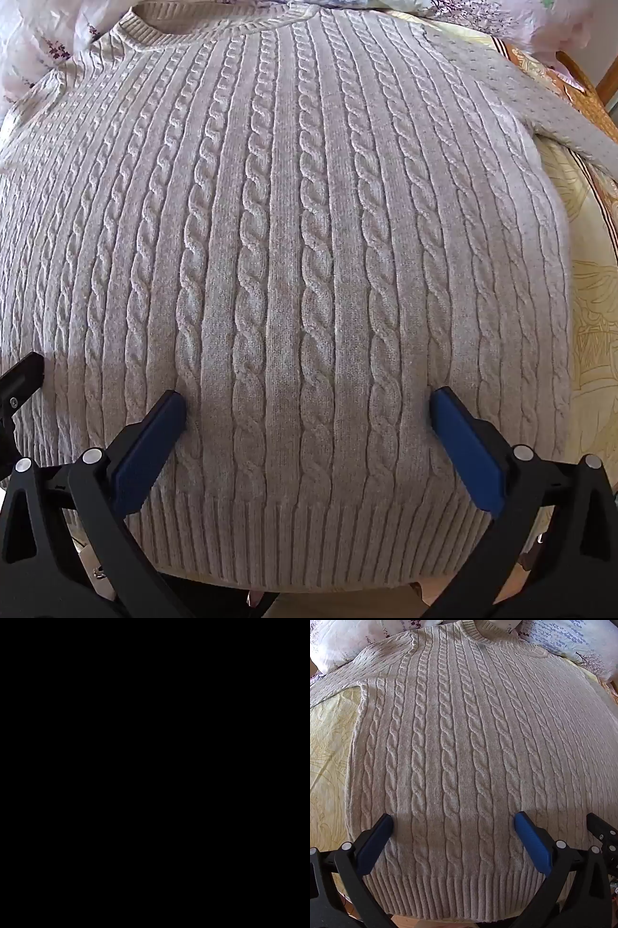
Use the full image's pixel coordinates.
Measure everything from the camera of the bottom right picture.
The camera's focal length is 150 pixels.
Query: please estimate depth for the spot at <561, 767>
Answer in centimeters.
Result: About 13.2 centimeters.
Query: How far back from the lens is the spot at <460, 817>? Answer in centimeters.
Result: Estimated at 11.3 centimeters.
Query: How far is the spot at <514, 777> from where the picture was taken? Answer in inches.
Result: About 4.9 inches.
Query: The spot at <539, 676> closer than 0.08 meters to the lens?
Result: no
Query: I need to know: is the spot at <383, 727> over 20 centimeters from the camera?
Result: no
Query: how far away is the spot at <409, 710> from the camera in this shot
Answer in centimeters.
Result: Depth: 13.8 centimeters.
